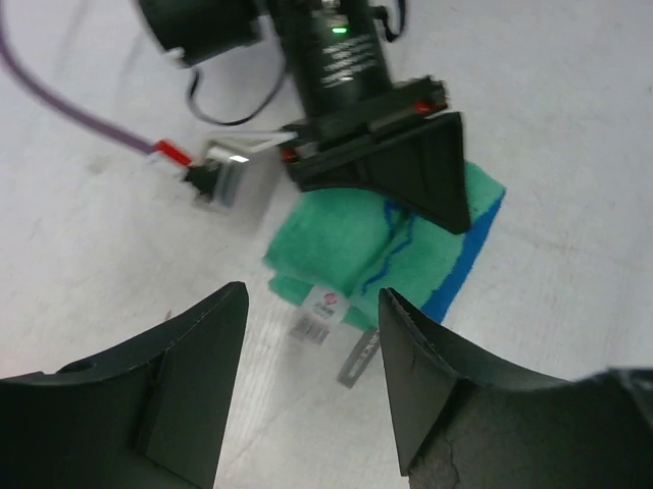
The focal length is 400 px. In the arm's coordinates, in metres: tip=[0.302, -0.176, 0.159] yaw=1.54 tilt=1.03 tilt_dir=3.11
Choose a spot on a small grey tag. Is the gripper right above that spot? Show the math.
Small grey tag: at (368, 345)
Going straight down, the gripper lands at: (318, 302)
Error right in the image ≈ 0.036 m
Error up in the image ≈ -0.031 m
Image right, in the arm's axes = (cos(yaw), sin(yaw)) = (cos(1.54), sin(1.54)) = (0.031, 1.000)
Image up, in the arm's axes = (-sin(yaw), cos(yaw)) = (-1.000, 0.031)
Move = error right · image right + error up · image up = 0.036 · (0.031, 1.000) + (-0.031) · (-1.000, 0.031) = (0.032, 0.035) m
New position = tip + move = (0.302, -0.176) + (0.032, 0.035) = (0.334, -0.141) m
Distance to move = √(0.032² + 0.035²) = 0.047 m
Lined up (within 0.02 m)? 0.047 ≥ 0.02, so no
